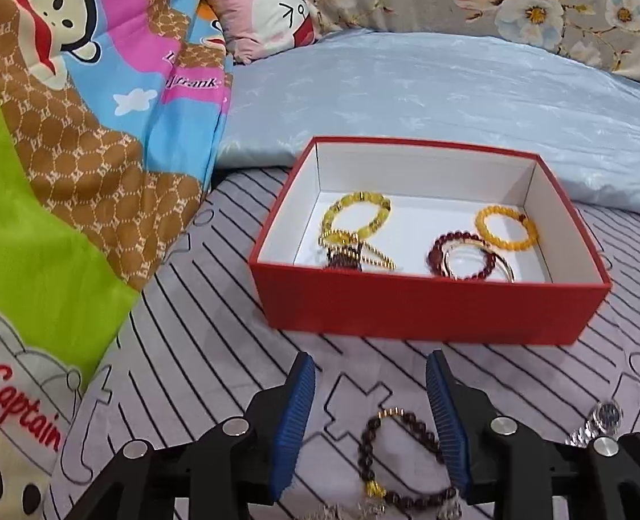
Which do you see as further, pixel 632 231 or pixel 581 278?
pixel 632 231

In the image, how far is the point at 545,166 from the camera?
10.81 inches

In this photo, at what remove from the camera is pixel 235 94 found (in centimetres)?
54.6

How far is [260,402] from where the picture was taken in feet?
0.304

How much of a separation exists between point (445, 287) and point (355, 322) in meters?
0.066

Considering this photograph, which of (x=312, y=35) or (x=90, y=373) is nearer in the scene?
(x=90, y=373)

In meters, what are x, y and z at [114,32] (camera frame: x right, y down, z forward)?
(-0.322, -0.335, 0.376)

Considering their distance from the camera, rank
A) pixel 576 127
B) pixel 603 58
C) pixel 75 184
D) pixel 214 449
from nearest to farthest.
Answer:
pixel 214 449 < pixel 75 184 < pixel 576 127 < pixel 603 58

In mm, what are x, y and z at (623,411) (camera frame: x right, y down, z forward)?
(205, 106, 156)

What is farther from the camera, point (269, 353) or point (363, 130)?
point (363, 130)

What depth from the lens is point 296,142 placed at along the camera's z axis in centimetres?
38.4

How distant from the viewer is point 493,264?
0.880 ft

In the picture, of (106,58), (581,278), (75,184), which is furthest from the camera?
(106,58)

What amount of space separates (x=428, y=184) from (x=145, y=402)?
319mm

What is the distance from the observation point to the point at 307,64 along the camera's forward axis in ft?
2.201

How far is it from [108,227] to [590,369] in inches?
17.96

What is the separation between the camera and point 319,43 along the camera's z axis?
856 mm

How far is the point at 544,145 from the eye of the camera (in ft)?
1.202

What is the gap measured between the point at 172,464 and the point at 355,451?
13.5cm

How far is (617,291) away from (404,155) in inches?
9.66

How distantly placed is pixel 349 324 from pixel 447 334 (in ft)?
0.213

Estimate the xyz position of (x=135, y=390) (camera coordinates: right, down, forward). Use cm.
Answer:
(-13.4, 9.0, 21.4)

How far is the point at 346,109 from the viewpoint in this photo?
451mm
